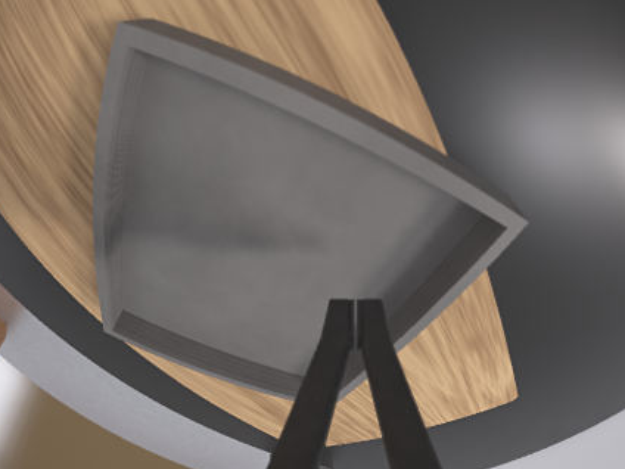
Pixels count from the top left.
The surface at <25, 86> sits 0.20m from the gripper's fingertips.
Laterally, the tray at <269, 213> lies away from the gripper tips by 0.04m to the left.
Measured along the approach axis, the fingertips are short of the tray by 0.03m.
The lateral shift required before the jaws line up with the surface at <470, 99> is 0.05m to the right.
